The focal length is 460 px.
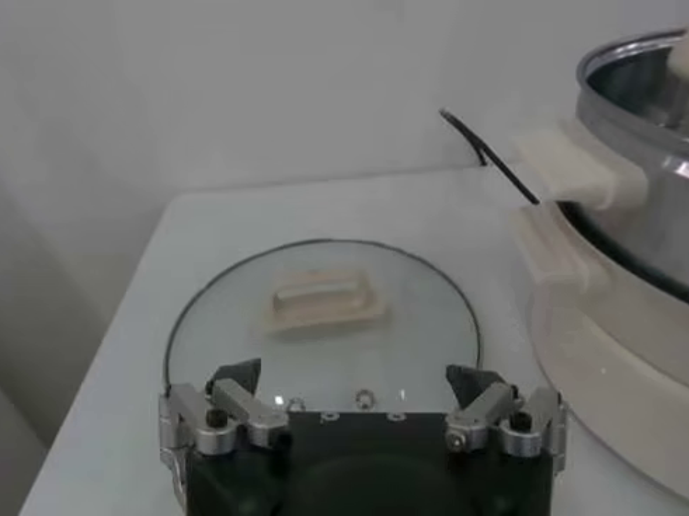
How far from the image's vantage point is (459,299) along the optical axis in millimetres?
443

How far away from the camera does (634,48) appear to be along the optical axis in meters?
0.340

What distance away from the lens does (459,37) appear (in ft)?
1.855

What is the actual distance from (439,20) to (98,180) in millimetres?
490

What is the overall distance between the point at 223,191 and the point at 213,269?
6.99 inches

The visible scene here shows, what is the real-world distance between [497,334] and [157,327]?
12.46 inches

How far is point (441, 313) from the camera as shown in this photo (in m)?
0.430

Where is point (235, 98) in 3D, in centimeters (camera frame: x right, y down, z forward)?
(-13.9, -20.2, 58.1)

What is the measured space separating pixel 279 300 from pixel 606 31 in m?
0.529

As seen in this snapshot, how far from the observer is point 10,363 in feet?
2.612

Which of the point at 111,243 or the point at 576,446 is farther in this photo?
the point at 111,243

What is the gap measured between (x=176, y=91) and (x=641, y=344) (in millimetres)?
551

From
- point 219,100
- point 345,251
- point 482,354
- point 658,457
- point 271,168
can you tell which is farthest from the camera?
point 271,168

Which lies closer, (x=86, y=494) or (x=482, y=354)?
(x=86, y=494)

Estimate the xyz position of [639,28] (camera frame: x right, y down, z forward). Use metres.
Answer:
(0.367, -0.285, 0.582)

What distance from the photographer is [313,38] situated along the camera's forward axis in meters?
0.551

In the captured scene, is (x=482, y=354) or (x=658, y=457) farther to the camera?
(x=482, y=354)

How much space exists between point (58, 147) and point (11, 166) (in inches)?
2.84

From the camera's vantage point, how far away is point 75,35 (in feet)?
1.718

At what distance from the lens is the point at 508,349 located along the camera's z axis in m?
0.397

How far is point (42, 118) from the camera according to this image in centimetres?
57.2

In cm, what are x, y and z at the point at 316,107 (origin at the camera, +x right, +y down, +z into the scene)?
(-3.7, -19.5, 59.7)

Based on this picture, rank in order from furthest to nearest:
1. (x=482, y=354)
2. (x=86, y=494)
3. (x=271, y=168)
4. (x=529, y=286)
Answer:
1. (x=271, y=168)
2. (x=529, y=286)
3. (x=482, y=354)
4. (x=86, y=494)
